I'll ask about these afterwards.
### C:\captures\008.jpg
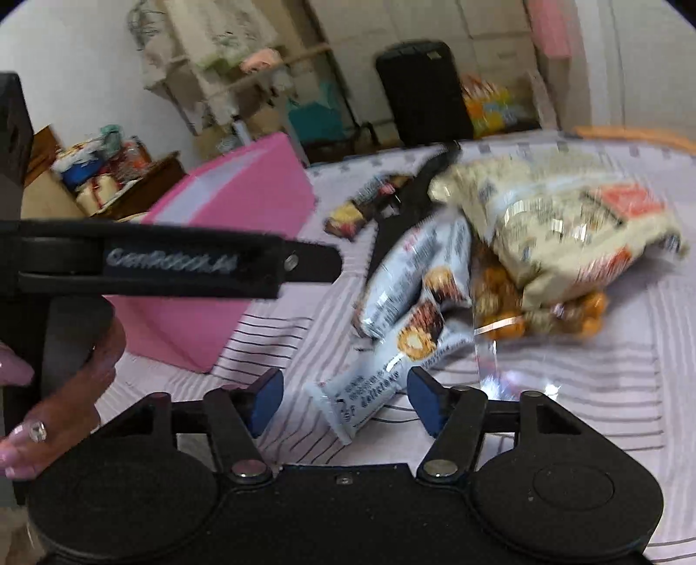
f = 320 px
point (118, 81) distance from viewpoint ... 114 centimetres
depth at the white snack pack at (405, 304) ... 20 centimetres
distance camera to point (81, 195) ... 98 centimetres
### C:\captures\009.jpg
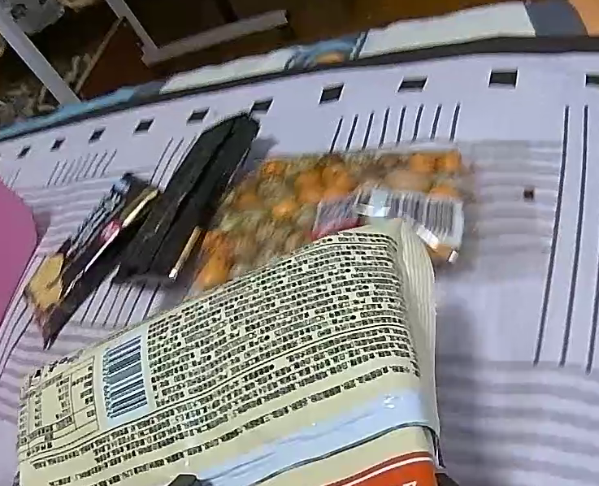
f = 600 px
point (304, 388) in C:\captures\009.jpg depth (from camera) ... 13 centimetres
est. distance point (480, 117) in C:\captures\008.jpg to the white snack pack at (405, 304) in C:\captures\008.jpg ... 160 centimetres
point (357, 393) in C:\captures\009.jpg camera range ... 13 centimetres
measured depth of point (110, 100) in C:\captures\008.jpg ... 113 centimetres
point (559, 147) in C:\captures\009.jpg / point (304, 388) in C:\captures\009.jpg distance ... 21 centimetres
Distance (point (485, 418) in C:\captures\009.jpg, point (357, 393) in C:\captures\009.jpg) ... 11 centimetres
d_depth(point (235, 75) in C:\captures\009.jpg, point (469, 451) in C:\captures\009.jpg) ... 26 centimetres
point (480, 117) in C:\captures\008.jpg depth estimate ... 134 centimetres
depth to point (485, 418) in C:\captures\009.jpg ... 21 centimetres
